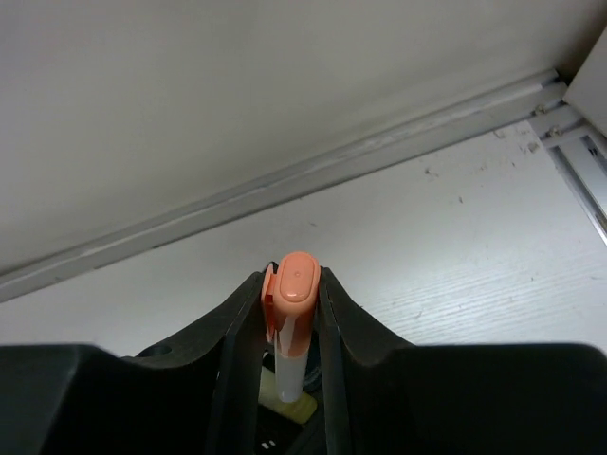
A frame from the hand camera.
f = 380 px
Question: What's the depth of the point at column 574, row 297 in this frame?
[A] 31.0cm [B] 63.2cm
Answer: [A] 31.0cm

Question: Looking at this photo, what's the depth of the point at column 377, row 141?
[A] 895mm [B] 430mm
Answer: [B] 430mm

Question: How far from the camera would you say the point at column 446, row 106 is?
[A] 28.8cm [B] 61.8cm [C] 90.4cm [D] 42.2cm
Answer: [D] 42.2cm

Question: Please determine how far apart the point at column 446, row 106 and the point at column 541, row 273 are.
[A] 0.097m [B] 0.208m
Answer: [B] 0.208m

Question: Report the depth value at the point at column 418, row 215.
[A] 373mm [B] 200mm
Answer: [A] 373mm

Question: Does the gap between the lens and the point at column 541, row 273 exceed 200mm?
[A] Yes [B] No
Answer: [A] Yes

